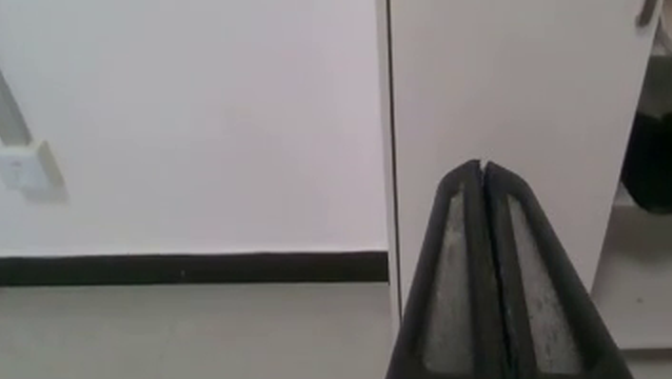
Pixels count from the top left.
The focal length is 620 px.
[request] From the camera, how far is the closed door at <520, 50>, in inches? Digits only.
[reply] 24.6
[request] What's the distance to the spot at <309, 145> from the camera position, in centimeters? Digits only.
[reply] 110.2
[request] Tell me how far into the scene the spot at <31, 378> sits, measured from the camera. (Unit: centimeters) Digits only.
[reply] 119.8
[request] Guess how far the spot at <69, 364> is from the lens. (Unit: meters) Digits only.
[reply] 1.212
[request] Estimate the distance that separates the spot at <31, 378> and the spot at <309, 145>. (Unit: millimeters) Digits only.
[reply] 659
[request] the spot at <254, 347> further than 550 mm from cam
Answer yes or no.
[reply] Yes
